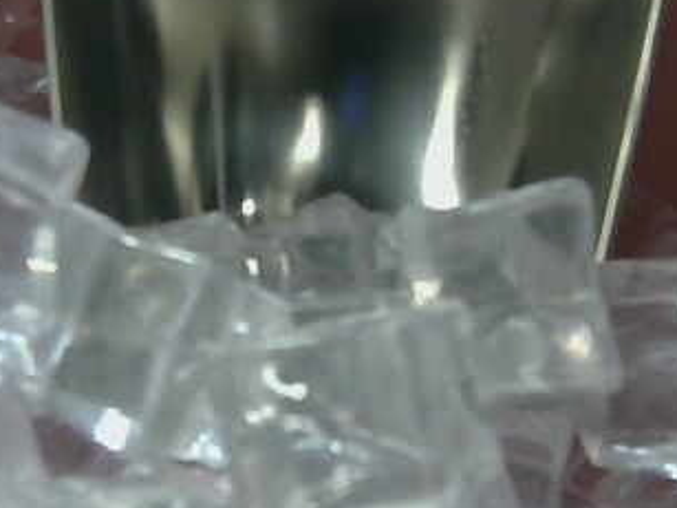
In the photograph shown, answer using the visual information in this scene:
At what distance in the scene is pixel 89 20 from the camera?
0.534 ft

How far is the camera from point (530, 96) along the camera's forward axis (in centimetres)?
17.1

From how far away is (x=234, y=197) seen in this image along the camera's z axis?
0.169 meters

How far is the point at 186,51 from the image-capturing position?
0.554ft

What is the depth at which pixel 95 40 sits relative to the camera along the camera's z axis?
0.536 ft

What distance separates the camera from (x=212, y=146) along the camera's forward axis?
170 mm

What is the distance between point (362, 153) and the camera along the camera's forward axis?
6.75 inches

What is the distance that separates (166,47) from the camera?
0.168 meters
